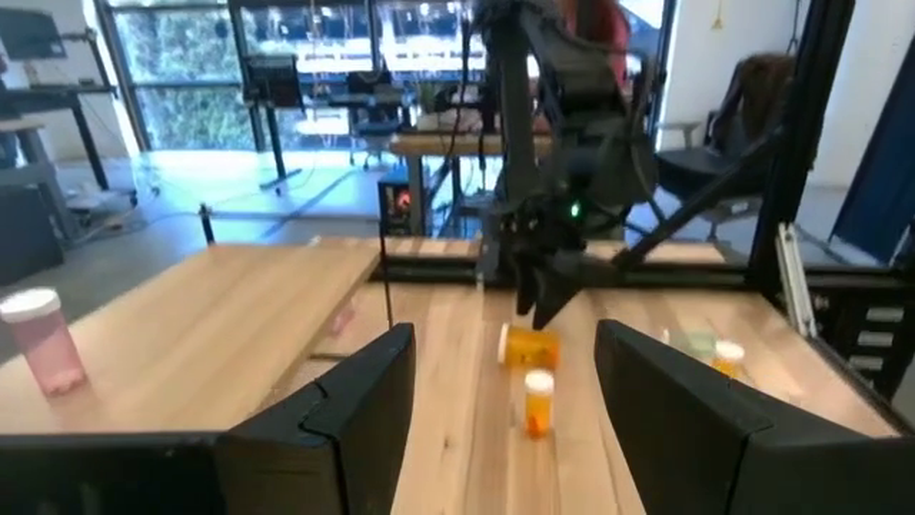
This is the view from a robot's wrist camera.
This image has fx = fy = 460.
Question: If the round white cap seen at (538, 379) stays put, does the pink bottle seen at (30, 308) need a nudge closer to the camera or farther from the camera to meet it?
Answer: farther

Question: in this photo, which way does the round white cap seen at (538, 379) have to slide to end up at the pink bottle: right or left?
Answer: left

